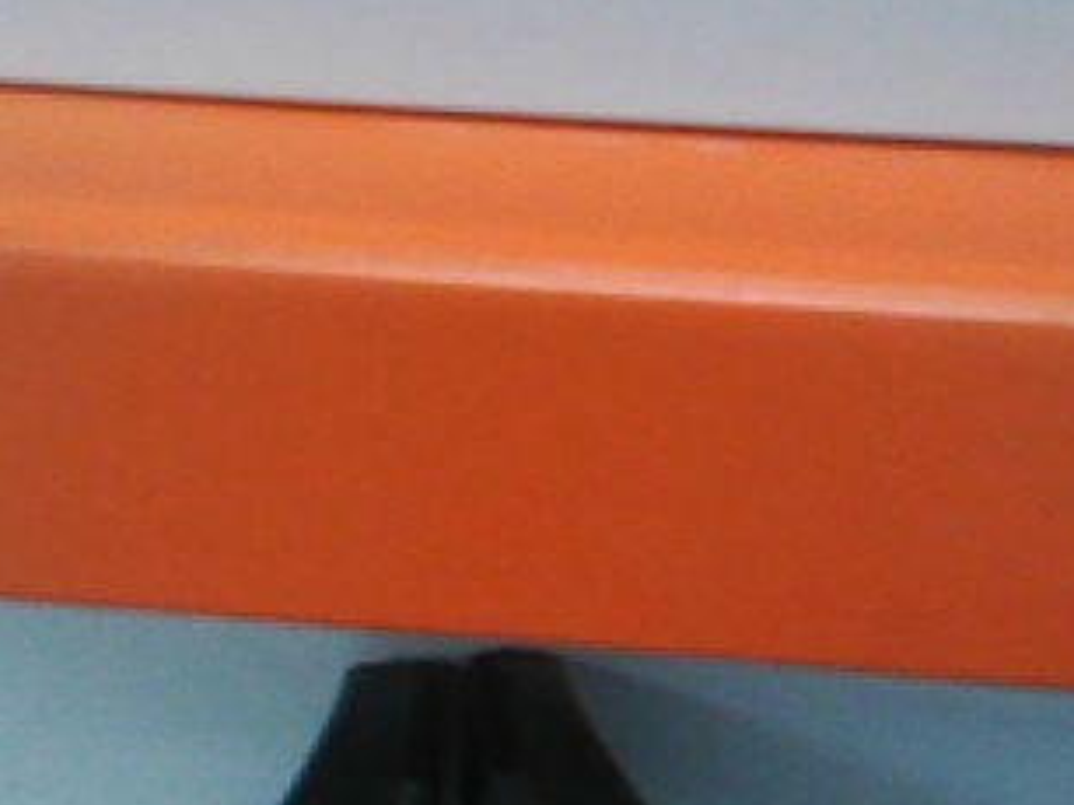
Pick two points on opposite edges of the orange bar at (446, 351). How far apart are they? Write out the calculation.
Real span ≈ 2.9 cm
Edges: (429, 629), (460, 123)
Apparent span = √((460 - 429)² + (629 - 123)²) = 507 px
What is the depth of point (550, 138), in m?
0.098
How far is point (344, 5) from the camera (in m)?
0.096
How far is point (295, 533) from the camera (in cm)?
9.1
